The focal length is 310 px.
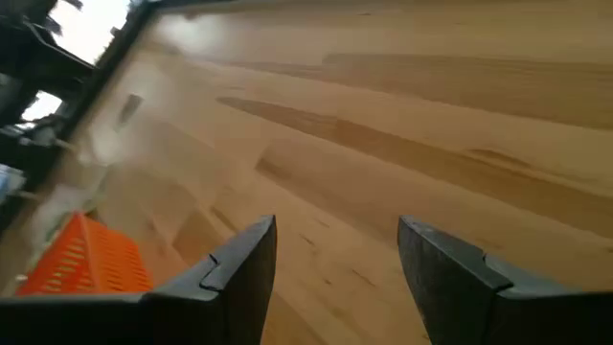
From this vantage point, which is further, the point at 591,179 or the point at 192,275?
the point at 591,179

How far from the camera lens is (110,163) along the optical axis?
419 millimetres

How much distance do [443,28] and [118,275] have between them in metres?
0.284

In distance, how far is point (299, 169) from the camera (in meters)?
0.223

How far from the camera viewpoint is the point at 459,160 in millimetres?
162

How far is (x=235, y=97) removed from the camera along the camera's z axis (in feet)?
1.024

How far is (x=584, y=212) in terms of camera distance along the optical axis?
0.125 meters

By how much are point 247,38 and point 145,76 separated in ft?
0.772

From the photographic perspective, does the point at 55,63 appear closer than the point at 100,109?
Yes

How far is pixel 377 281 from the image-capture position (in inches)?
6.28

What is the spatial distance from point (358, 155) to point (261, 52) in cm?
18.2

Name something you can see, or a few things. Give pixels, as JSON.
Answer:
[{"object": "bin", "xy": [86, 259]}]

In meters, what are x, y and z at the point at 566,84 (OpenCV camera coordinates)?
(0.123, -0.043, 0.148)

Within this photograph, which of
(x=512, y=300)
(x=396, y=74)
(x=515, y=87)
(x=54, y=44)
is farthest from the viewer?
(x=54, y=44)

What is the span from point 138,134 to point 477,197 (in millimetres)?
407

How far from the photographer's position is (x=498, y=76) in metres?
0.169

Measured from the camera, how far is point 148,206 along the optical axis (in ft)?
1.040

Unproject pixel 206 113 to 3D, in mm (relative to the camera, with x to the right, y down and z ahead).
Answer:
(-111, -64, 331)
